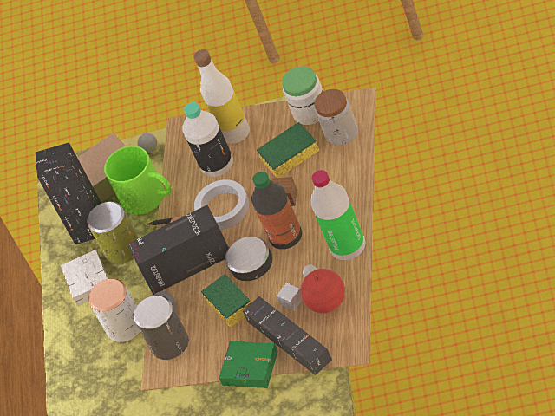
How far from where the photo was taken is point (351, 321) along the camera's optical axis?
401.8 centimetres

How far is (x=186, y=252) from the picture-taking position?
413.5cm

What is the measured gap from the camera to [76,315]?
4206 millimetres

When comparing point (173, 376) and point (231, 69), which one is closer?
point (173, 376)

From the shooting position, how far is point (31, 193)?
18.574 feet

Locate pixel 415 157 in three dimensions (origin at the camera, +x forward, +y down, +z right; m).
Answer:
(5.390, -0.124, 0.337)

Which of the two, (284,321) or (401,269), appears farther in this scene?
(401,269)

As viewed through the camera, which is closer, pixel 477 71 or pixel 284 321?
pixel 284 321

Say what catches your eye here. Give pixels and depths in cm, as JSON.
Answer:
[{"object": "bottle", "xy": [206, 141], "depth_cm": 424.6}]

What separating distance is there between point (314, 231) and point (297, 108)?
0.274m

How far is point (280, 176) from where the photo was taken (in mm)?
4276

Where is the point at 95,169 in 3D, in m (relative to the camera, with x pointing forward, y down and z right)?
(4.354, -0.076, -0.358)

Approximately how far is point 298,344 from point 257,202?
11.25 inches

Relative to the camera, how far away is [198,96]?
5715 millimetres

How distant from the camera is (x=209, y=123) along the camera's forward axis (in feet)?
13.901

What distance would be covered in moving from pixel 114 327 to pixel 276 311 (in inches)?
12.14

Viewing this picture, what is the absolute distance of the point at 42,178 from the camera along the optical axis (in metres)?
4.160

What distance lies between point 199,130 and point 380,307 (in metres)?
1.057
